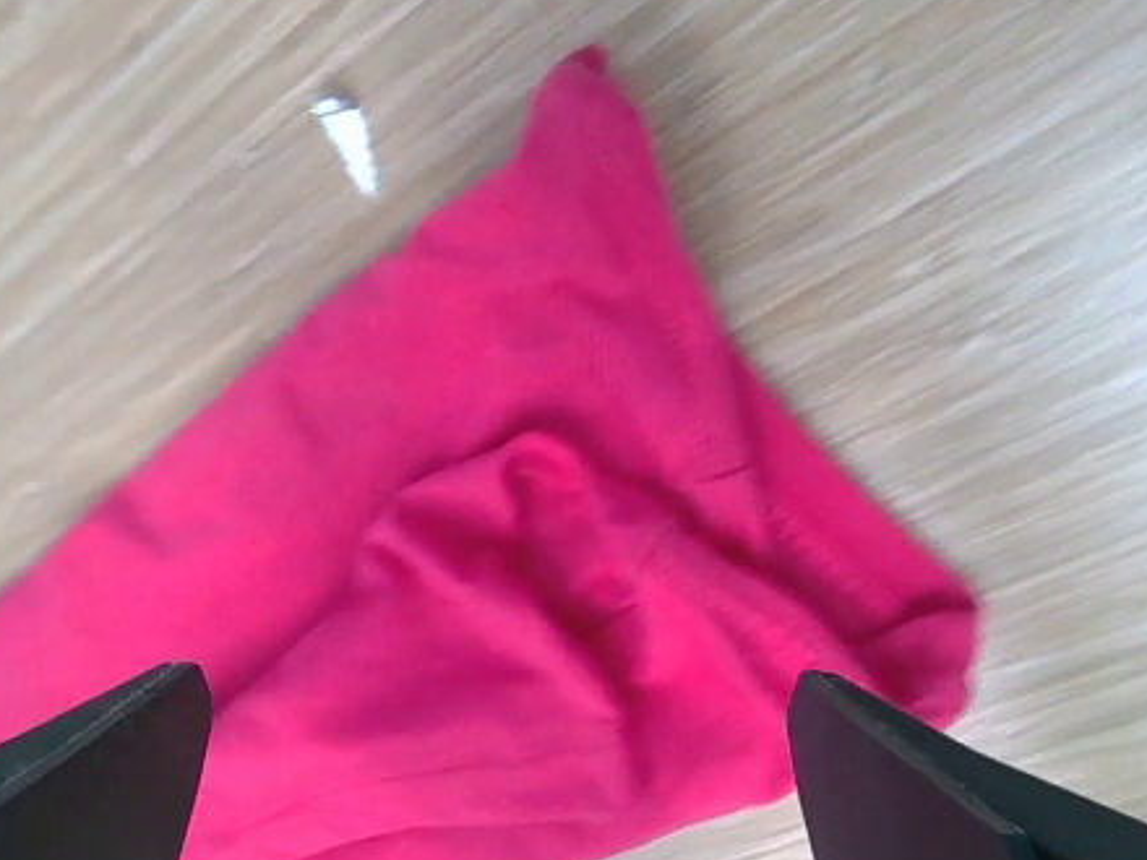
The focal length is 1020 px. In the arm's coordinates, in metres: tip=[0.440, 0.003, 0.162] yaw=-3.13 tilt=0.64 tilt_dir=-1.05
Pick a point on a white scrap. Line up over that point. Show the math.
White scrap: pixel (340, 115)
Where the gripper would land: (675, 479)
Gap right in the picture ≈ -0.100 m
Gap up in the picture ≈ 0.092 m
Picture right, in the arm's axes = (cos(yaw), sin(yaw)) = (cos(-3.13), sin(-3.13)) = (-1.000, -0.012)
Picture up, in the arm's axes = (-sin(yaw), cos(yaw)) = (0.012, -1.000)
Move = gap right × picture right + gap up × picture up = -0.100 × (-1.000, -0.012) + 0.092 × (0.012, -1.000) = (0.101, -0.091) m
Goal = tip + move = (0.440, 0.003) + (0.101, -0.091) = (0.541, -0.088) m
Length of the move = √(0.101² + (-0.091)²) = 0.136 m
Lined up before the move (within 0.02 m)? 0.136 ≥ 0.02, so no
